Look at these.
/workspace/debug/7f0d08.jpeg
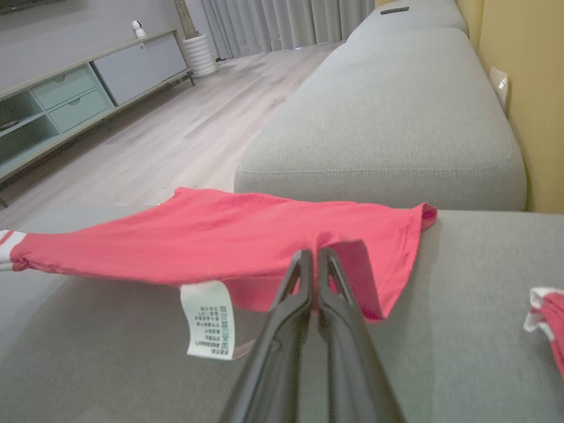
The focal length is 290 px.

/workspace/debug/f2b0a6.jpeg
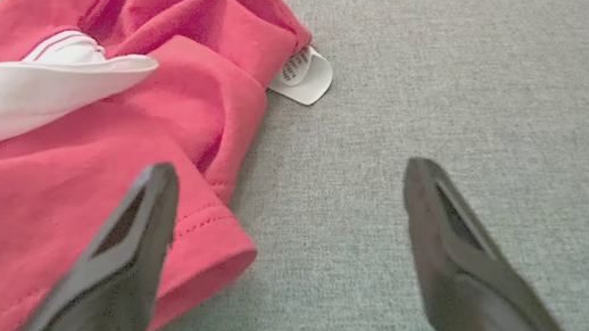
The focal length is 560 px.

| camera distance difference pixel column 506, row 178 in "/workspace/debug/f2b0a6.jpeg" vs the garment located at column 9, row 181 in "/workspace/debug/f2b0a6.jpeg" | 0.04 metres |
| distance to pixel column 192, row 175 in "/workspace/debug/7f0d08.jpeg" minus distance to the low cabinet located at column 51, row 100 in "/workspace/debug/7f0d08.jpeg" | -0.50 metres |
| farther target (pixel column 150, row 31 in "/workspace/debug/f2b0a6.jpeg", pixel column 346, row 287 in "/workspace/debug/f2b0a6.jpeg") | pixel column 150, row 31 in "/workspace/debug/f2b0a6.jpeg" |
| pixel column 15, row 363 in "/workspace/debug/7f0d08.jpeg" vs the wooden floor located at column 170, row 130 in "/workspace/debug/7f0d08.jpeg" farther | the wooden floor located at column 170, row 130 in "/workspace/debug/7f0d08.jpeg" |
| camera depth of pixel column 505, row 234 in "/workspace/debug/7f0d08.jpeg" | 0.28 metres |
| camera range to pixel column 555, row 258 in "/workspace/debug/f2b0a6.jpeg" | 0.17 metres |
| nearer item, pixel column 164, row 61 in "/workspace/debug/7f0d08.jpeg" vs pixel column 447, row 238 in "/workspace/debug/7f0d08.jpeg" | pixel column 447, row 238 in "/workspace/debug/7f0d08.jpeg" |
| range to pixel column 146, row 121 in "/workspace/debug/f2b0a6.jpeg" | 0.19 metres |
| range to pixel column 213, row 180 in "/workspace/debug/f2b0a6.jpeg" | 0.18 metres |
